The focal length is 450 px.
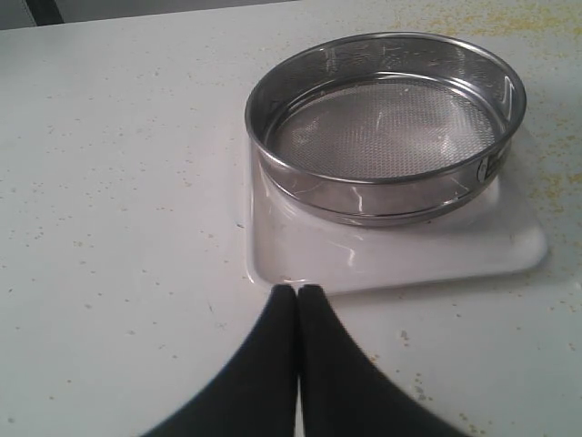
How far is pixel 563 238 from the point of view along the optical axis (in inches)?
11.83

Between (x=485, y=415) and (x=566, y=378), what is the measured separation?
0.050 meters

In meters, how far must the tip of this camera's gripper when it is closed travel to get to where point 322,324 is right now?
0.027

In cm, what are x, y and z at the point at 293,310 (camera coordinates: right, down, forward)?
(0.1, 2.5, 9.9)

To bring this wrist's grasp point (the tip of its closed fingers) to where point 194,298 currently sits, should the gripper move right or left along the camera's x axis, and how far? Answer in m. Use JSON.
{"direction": "left", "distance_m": 0.063}

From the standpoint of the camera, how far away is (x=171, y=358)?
0.844 ft

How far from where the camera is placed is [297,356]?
3.55 inches

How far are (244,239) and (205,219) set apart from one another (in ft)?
0.125

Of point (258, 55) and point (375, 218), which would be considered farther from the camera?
point (258, 55)

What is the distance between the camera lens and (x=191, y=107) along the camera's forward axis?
464 millimetres

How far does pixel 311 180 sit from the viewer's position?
0.293 m

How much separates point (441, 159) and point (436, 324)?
5.68 inches

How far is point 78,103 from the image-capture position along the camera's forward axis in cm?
48.9

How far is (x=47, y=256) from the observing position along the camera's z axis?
0.324 metres

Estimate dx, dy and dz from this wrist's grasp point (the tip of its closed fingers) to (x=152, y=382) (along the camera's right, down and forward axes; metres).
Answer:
(-0.077, 0.069, 0.128)

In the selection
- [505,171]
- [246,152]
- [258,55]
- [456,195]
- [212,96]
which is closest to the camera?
[456,195]

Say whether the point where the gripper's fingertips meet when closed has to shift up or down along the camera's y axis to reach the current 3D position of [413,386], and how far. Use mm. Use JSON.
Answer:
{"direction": "down", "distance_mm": 66}

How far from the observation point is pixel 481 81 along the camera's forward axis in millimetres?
376

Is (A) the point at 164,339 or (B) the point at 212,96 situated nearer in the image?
(A) the point at 164,339

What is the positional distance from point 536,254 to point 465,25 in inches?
14.55

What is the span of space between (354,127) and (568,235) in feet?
0.607

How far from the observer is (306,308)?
10.0cm

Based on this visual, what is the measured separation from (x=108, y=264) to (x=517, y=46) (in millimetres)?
477

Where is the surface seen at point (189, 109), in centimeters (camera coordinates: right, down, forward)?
(-10.3, -9.1, 46.1)

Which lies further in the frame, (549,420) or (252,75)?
(252,75)

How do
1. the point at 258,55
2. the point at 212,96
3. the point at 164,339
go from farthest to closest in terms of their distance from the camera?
1. the point at 258,55
2. the point at 212,96
3. the point at 164,339

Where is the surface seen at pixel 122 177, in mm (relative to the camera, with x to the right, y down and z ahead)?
(-143, -18, 385)
